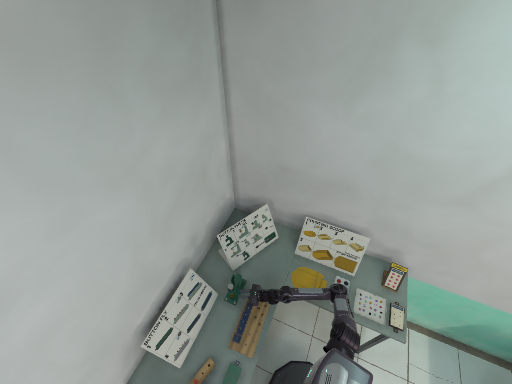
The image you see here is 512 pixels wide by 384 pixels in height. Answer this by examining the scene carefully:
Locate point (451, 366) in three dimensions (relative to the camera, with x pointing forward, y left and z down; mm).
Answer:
(1979, -1589, 1419)

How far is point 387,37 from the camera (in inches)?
33.78

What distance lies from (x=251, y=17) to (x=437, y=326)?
2.646 meters

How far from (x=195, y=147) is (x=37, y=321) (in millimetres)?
838

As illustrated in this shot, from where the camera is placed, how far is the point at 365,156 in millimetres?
1218

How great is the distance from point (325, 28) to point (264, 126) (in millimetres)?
539

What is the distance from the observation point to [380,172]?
49.11 inches

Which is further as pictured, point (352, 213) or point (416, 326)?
point (416, 326)

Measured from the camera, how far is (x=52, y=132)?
0.586 meters

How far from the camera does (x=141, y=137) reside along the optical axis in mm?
852

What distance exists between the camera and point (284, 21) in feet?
3.118

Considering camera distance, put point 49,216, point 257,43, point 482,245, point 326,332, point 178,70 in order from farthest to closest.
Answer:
1. point 326,332
2. point 482,245
3. point 257,43
4. point 178,70
5. point 49,216

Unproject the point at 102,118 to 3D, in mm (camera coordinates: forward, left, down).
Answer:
(695, 438, -210)

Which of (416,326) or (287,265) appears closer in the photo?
(287,265)

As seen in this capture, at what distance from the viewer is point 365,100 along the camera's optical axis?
1.034m

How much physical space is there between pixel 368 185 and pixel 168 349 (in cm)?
136.6

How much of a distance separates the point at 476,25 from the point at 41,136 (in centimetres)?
125.5

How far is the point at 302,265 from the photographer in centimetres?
169.6

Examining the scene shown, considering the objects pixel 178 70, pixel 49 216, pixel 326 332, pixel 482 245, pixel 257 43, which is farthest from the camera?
pixel 326 332

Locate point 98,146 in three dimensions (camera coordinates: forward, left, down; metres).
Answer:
(0.710, 0.459, -0.133)

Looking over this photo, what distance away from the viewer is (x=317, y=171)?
1.410 metres

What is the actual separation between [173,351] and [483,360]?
248.4cm
